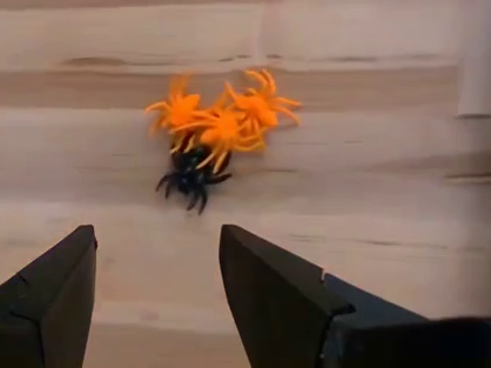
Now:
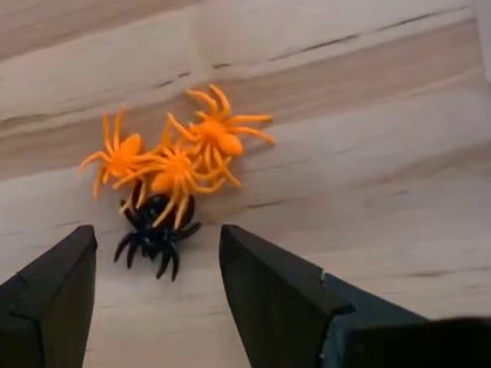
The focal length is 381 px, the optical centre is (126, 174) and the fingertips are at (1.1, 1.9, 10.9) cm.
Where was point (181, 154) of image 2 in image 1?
[230, 117]
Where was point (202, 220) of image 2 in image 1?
[232, 172]
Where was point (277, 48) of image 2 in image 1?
[319, 53]
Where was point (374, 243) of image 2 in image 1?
[352, 214]
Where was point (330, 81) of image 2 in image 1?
[351, 88]
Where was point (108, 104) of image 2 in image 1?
[177, 65]
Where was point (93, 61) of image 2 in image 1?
[173, 27]
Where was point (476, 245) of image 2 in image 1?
[419, 227]
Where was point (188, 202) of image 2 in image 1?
[226, 156]
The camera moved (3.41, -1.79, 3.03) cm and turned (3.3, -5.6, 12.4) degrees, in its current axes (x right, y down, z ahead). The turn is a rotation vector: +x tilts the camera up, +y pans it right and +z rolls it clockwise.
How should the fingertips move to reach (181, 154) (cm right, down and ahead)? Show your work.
Same point in image 1: (230, 117)
Lens distortion: small
Corrected for the turn = (230, 117) rotated by (-3.3, 5.6, -12.4) degrees = (257, 112)
Shift in x = 257 - 181 = 76 px
Pixels from centre = 257 - 126 = 131 px
Depth = (focal length * move right - pixels from centre * move ahead) / shift = (381 * 3.41 - 131 * 3.03) / 76 = (1299.21 - 396.93) / 76 = 902.28 / 76 = 11.9 cm
Right of the camera = (x - centre x) * depth / focal length = (181 - 126) * 11.9 / 381 = 1.7 cm
Down from the camera = (y - centre y) * depth / focal length = (154 - 174) * 11.9 / 381 = -0.6 cm
Offset = (right, down, depth) - fingertips = (1.7, -0.6, 11.9) - (1.1, 1.9, 10.9) = (0.6, -2.5, 1.0) cm
Would the fingertips close on that exact spot? no
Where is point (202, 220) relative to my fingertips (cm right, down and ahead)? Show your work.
Same point in image 1: (232, 172)
Lens distortion: small
Corrected for the turn = (232, 172) rotated by (-3.3, 5.6, -12.4) degrees = (272, 167)
Shift in x = 272 - 202 = 70 px
Pixels from centre = 272 - 126 = 146 px
Depth = (focal length * move right - pixels from centre * move ahead) / shift = (381 * 3.41 - 146 * 3.03) / 70 = (1299.21 - 442.38) / 70 = 856.83 / 70 = 12.2 cm
Right of the camera = (x - centre x) * depth / focal length = (202 - 126) * 12.2 / 381 = 2.4 cm
Down from the camera = (y - centre y) * depth / focal length = (220 - 174) * 12.2 / 381 = 1.5 cm
Offset = (right, down, depth) - fingertips = (2.4, 1.5, 12.2) - (1.1, 1.9, 10.9) = (1.3, -0.4, 1.3) cm
Would the fingertips close on that exact spot? maybe
